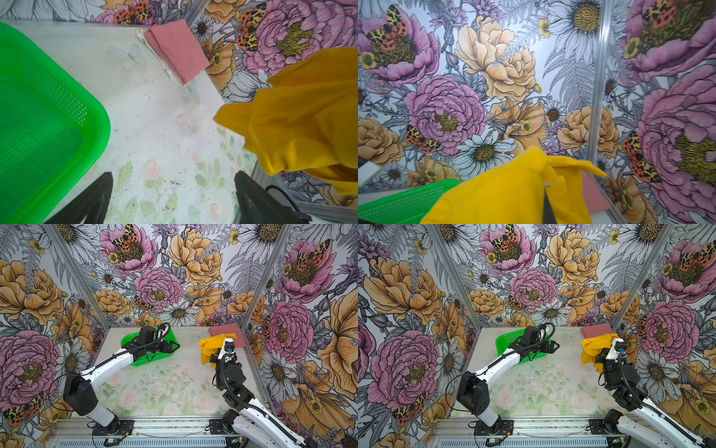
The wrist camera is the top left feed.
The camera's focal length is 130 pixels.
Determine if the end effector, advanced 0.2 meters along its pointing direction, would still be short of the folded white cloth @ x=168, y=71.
Yes.

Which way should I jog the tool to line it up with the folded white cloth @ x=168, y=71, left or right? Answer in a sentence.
The folded white cloth @ x=168, y=71 lies to the gripper's left.

